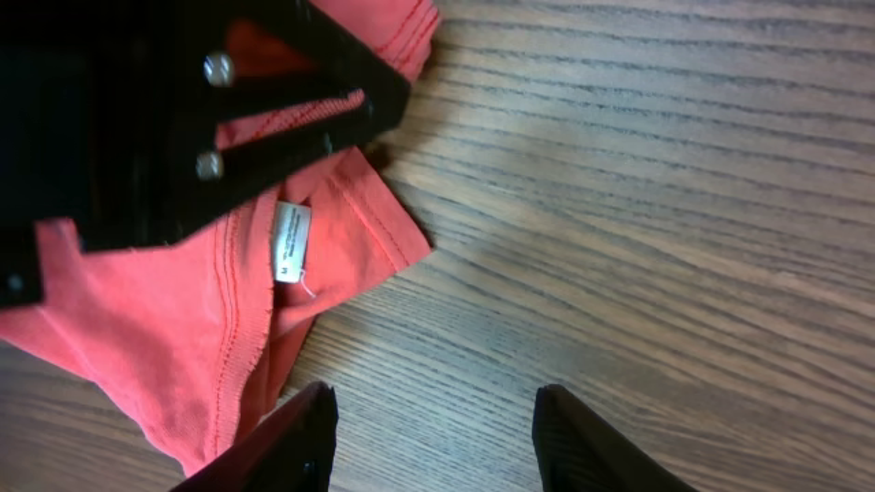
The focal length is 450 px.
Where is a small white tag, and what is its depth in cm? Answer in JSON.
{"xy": [293, 213], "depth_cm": 18.4}
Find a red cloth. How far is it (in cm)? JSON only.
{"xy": [159, 321], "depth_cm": 20.1}
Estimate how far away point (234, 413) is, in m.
0.194
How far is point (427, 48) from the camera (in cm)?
16.6
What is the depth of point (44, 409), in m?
0.277
